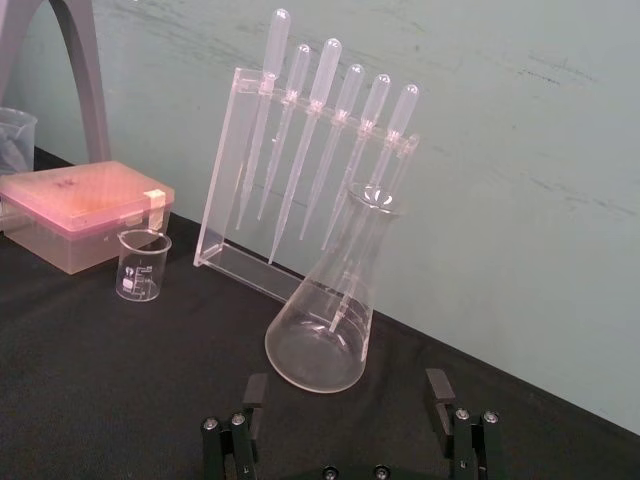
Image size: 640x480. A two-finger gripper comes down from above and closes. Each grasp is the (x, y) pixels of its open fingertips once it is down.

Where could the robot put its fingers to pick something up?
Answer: [[100, 266], [179, 273]]

